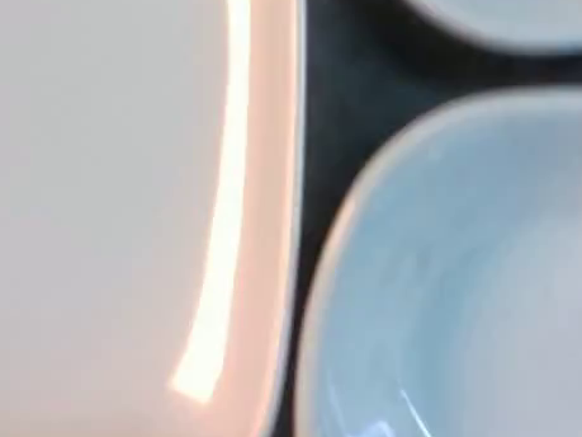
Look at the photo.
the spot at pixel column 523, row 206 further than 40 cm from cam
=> No.
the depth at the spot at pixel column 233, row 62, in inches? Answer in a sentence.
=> The camera is separated from the spot at pixel column 233, row 62 by 10.5 in.
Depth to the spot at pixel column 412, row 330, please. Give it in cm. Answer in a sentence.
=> The camera is separated from the spot at pixel column 412, row 330 by 26.5 cm.
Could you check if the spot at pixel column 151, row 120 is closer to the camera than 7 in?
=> No.
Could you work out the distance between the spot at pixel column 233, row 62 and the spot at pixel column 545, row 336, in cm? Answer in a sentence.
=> The direct distance between the spot at pixel column 233, row 62 and the spot at pixel column 545, row 336 works out to 9.7 cm.
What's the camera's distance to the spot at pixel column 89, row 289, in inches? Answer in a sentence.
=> The distance from the camera to the spot at pixel column 89, row 289 is 10.5 in.
